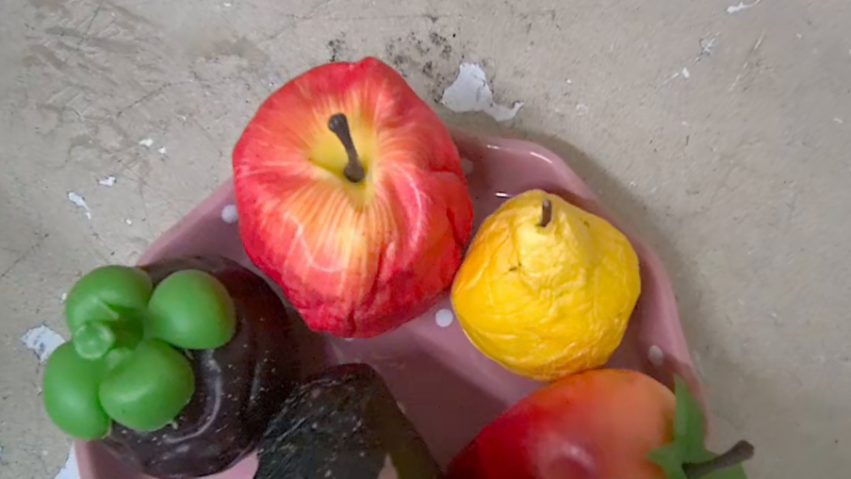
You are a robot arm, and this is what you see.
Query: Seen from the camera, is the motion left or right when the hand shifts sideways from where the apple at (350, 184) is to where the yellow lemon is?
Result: Right.
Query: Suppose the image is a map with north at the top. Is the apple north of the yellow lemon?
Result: Yes.
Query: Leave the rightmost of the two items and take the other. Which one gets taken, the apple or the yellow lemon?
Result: The apple.
